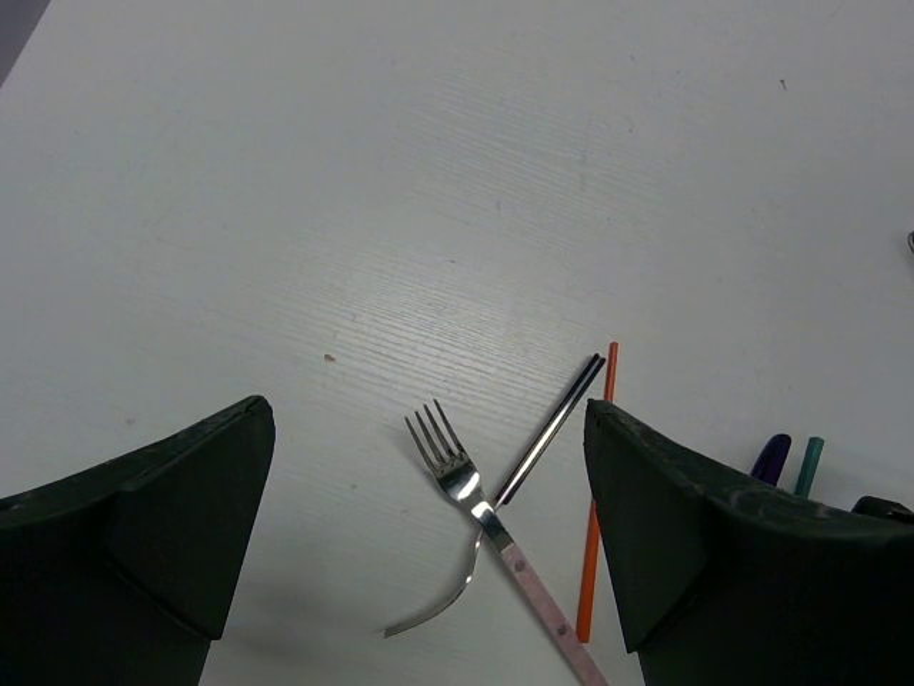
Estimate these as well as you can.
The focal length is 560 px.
Measured from the fingertips, the fork seen at 452,468 is 198 mm away.
To be in line with the orange chopstick, the fingertips should slide 96 mm to the right.
The gripper's remaining advance to be level with the orange chopstick is 43 mm.
